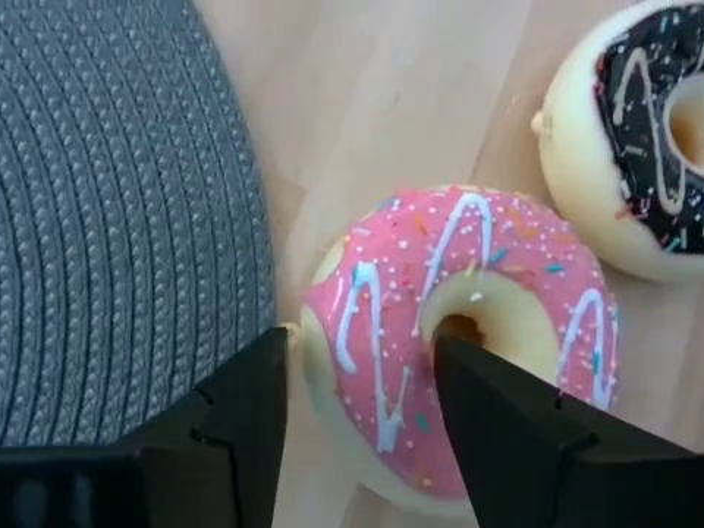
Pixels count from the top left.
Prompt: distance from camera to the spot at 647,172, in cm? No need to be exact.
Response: Somewhere near 13 cm.

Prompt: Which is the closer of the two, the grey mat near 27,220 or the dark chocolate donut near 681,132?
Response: The grey mat is the nearer one.

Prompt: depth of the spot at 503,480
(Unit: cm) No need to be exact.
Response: 8 cm, roughly.

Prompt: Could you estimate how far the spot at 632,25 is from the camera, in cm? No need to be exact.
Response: It's 13 cm away.

